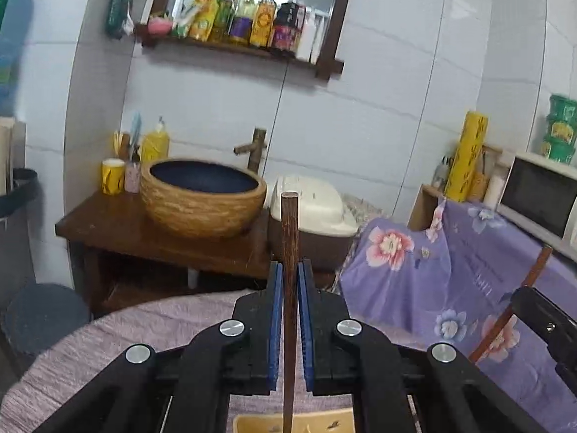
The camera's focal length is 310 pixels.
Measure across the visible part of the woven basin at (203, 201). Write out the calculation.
True size ≈ 34.4 cm
Edge pixels: (140, 196), (264, 201)
Size in pixels = √((264 - 140)² + (201 - 196)²) = 124 px
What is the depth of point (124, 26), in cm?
70.8
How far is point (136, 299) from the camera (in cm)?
82.8
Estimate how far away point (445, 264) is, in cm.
90.5
